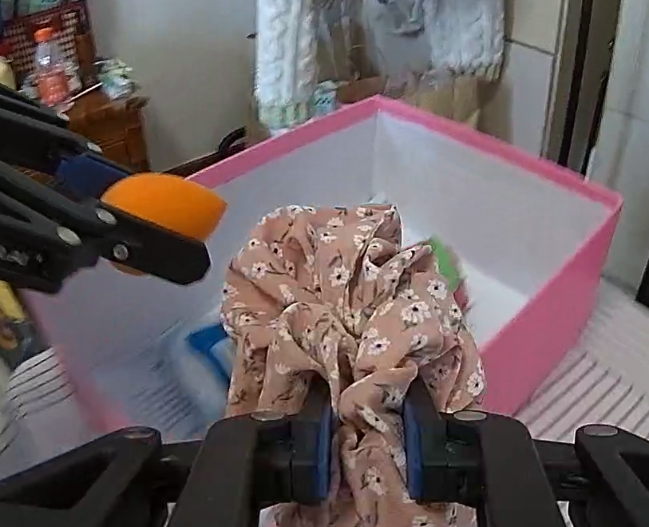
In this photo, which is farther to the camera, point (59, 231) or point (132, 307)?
point (132, 307)

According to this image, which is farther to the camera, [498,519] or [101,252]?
[101,252]

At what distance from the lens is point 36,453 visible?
32.4 cm

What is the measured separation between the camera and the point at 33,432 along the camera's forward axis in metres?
0.337

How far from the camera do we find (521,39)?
1219mm

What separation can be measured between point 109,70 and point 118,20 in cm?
26.0

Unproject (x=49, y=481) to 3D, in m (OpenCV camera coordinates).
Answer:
(-0.041, 0.032, 0.078)

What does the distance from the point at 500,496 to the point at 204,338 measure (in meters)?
0.288

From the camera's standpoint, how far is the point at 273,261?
0.169 metres

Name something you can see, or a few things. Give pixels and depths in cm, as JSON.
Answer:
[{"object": "floral cloth", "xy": [349, 312], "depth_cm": 14.7}]

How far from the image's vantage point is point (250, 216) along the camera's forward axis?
39.3 cm

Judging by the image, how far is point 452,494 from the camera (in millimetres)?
97

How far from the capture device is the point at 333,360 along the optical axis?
0.135 meters

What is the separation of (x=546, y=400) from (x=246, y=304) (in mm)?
246

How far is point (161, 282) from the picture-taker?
0.360 m

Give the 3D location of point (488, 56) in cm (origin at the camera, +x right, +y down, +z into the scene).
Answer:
(36.6, -46.8, 125.2)

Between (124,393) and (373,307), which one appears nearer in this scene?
(373,307)

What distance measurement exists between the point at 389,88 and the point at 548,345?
3.400 ft
